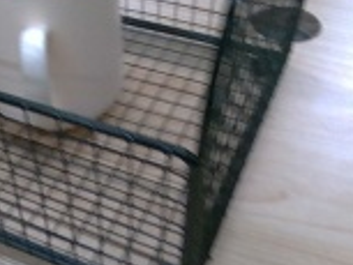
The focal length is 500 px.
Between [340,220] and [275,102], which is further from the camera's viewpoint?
[275,102]

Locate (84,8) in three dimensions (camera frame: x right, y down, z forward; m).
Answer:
(-0.046, -0.060, 0.246)

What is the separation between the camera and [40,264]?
237 mm

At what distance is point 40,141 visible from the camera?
0.297 meters

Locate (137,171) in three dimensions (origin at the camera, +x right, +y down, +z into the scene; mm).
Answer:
(-23, 22, 282)

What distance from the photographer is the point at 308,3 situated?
1.354 feet

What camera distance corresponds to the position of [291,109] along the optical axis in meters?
0.327

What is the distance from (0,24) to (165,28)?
0.157 m

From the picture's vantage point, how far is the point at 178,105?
0.324 m

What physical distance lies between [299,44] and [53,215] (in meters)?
0.215

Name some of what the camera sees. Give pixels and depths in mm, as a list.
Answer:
- mug [47, 10]: 234 mm

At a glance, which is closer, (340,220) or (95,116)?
(340,220)

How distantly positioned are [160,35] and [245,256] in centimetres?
18.8

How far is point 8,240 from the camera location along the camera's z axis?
0.239m

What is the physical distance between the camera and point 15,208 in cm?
25.8

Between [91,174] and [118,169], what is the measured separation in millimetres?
16

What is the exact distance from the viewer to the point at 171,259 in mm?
243

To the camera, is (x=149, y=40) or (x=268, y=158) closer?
(x=268, y=158)
